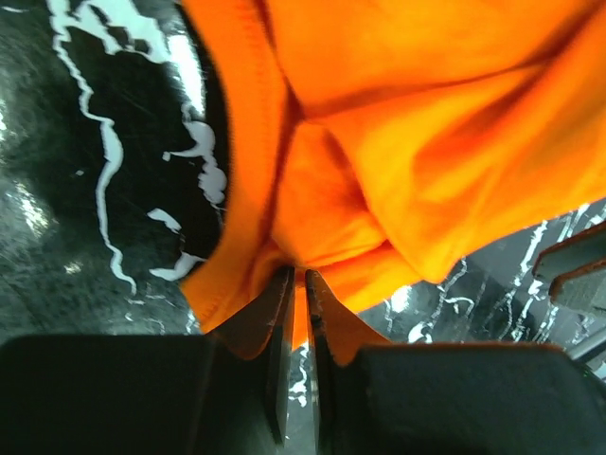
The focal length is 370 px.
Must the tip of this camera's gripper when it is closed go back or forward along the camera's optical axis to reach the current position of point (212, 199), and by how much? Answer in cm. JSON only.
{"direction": "back", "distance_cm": 2.4}

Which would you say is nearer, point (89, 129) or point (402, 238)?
point (89, 129)

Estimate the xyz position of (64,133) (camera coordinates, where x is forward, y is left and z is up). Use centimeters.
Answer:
(9.6, 6.3, 2.6)

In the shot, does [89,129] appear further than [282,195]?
No

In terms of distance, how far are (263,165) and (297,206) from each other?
18mm

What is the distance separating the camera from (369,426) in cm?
4.0

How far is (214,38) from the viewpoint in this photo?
0.09 metres

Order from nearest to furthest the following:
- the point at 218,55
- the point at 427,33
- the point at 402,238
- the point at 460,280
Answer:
the point at 218,55
the point at 427,33
the point at 402,238
the point at 460,280

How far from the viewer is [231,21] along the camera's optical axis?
0.306 feet

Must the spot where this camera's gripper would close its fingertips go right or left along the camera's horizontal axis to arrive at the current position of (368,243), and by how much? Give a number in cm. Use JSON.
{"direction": "right", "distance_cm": 2.8}

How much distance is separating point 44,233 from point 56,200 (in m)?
0.01

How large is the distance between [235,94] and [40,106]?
49mm

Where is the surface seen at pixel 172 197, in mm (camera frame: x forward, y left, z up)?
(119, 42, 11)

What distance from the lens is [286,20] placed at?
0.10 metres

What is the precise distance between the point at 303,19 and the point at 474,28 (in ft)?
0.21

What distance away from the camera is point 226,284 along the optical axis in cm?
13.9

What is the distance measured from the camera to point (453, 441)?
1.15 inches

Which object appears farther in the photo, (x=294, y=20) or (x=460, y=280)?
(x=460, y=280)

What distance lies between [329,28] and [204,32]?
35 mm

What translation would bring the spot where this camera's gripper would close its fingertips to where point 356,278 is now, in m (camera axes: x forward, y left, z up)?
(0.008, -0.024, -0.001)

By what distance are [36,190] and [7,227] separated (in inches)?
0.55

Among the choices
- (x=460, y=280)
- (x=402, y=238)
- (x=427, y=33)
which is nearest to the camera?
(x=427, y=33)

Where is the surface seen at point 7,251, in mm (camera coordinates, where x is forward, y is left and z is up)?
(104, 85, -6)

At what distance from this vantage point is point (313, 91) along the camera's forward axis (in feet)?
0.37

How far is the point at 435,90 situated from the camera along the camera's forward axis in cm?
12.9

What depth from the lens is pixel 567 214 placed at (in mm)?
258

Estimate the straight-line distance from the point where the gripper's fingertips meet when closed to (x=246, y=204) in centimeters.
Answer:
4.1
